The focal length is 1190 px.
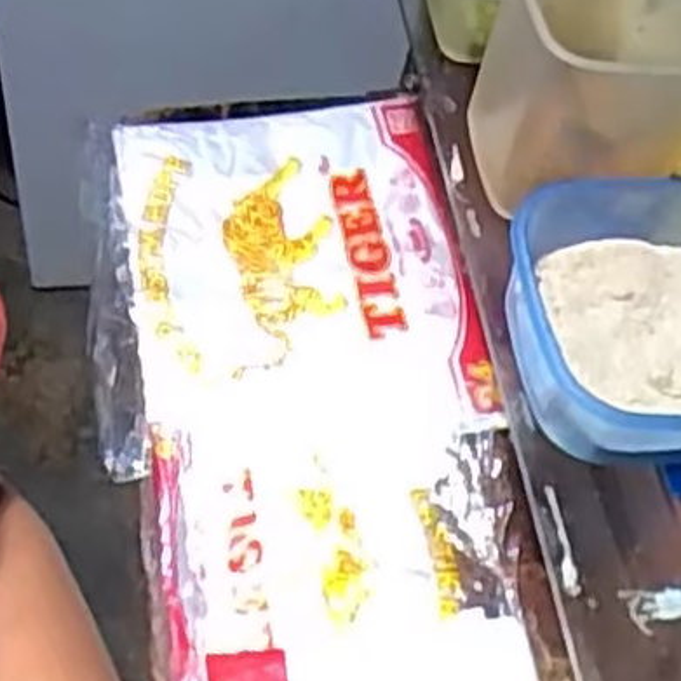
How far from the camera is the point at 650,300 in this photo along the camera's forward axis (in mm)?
544

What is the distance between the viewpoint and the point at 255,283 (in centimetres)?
70.2

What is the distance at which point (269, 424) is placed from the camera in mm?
642

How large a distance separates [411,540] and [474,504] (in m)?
0.04

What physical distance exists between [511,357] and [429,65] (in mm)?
188

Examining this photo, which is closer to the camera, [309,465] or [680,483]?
[680,483]

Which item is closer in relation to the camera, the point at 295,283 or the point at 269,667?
the point at 269,667

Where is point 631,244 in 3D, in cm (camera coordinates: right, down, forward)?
(13.2, -4.4, 55.2)

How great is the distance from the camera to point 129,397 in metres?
0.66

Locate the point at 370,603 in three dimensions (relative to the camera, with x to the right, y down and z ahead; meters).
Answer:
(0.014, 0.130, 0.605)

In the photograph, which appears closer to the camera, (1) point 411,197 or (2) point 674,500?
(2) point 674,500

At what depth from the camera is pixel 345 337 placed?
2.262 feet

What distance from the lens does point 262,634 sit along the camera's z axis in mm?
595

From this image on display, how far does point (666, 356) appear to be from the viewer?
52.8cm

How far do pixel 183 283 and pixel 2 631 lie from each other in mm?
330

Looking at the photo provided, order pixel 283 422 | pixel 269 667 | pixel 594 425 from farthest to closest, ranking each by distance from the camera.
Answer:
pixel 283 422, pixel 269 667, pixel 594 425

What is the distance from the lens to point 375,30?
1.37 m

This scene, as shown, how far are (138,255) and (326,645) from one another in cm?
25.6

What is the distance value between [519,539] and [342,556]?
95 mm

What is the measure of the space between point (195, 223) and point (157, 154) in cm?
6.1

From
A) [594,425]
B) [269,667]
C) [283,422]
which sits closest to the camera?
[594,425]

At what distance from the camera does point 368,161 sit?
2.520 ft

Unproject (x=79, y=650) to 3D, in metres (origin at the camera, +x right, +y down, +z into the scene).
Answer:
(-0.091, 0.107, 0.416)
